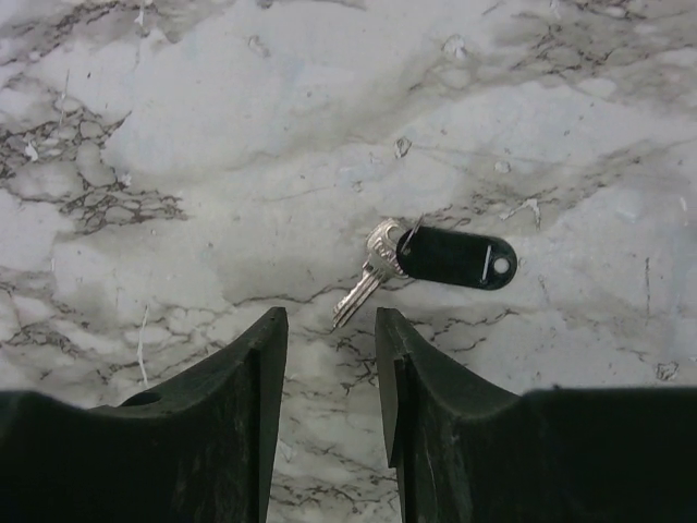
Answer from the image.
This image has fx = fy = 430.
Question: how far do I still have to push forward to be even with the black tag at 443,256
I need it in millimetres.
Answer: around 33 millimetres

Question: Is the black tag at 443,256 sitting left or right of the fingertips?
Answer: right

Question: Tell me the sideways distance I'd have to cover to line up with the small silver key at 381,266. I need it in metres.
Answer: right 0.021 metres

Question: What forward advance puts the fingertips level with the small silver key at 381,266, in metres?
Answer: around 0.035 metres

